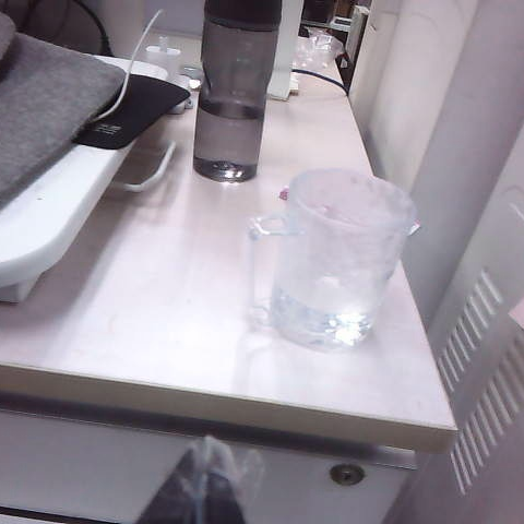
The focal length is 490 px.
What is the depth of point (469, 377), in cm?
48.5
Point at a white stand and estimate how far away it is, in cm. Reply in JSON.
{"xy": [7, 236], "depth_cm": 29.3}
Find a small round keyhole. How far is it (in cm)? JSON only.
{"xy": [347, 474], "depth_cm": 34.8}
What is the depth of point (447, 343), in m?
0.544
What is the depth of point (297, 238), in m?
0.289
